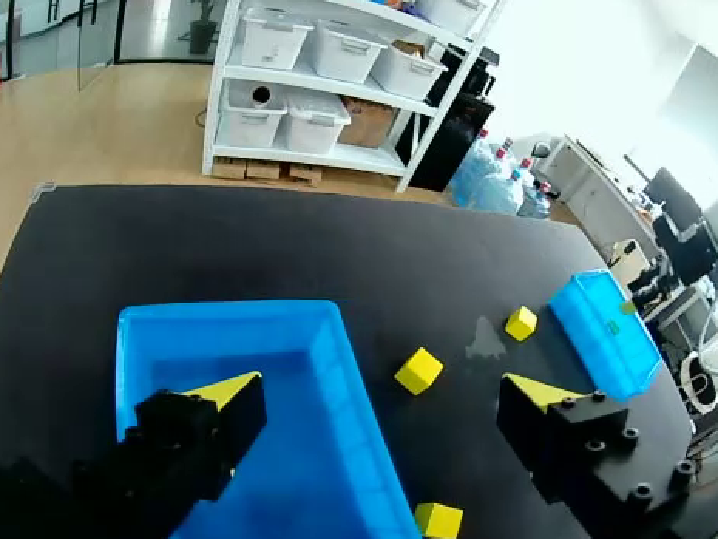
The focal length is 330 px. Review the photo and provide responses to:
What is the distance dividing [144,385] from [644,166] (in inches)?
157.67

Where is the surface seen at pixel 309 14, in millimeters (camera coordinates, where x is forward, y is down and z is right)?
(1291, -1311, -283)

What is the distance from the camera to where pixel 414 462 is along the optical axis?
0.256 metres

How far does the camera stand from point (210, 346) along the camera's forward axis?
244 millimetres

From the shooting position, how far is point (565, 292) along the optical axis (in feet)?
1.445

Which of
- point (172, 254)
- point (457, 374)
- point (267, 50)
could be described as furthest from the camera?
point (267, 50)

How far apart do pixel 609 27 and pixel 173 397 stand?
11.410 ft

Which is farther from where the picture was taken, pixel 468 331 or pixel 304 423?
pixel 468 331

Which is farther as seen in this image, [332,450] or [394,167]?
[394,167]

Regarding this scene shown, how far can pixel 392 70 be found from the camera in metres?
1.273

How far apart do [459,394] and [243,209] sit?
0.331 m

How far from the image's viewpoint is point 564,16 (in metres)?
1.588

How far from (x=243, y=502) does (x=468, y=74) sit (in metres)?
1.885

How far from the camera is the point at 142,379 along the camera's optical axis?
8.29 inches

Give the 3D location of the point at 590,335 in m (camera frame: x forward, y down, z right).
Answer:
(0.400, 0.106, 0.353)

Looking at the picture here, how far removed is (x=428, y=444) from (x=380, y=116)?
1.630m

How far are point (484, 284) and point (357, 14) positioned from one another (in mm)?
1652

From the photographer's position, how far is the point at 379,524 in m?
0.191

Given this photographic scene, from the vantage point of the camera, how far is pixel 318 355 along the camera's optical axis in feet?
0.909

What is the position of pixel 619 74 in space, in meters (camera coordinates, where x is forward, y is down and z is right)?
(1.978, -1.917, 2.536)

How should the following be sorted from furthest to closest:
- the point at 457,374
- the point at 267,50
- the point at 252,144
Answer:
the point at 252,144
the point at 267,50
the point at 457,374

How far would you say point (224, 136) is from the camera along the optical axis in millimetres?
1342

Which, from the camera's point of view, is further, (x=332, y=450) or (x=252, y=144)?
(x=252, y=144)
